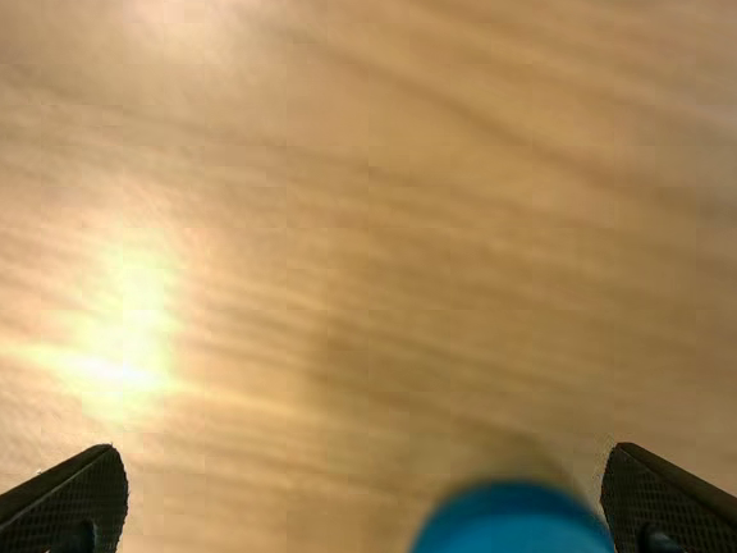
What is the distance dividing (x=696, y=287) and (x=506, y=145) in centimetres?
7.3

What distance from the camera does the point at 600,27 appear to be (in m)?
0.146

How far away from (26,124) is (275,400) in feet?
0.374

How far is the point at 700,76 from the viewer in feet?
0.483

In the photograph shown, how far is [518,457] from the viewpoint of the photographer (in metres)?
0.155

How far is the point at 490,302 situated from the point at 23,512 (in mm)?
123

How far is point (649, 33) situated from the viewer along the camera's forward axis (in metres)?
0.146

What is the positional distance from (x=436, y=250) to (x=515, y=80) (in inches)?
2.16

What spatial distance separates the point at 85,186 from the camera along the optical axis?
151 mm

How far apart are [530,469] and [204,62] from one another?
6.32 inches

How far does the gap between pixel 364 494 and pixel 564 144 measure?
12.5cm

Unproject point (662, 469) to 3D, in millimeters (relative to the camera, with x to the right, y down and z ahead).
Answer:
(47, 31, 78)

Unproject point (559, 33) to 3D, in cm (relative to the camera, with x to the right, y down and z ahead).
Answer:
(5.6, -7.1, 14.7)

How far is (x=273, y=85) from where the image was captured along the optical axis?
0.149 meters

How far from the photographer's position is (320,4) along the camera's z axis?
147mm

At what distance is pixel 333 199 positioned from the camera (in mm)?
151

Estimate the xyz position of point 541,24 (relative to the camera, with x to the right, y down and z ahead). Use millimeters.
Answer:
(51, -73, 147)

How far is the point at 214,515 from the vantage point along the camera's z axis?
157mm
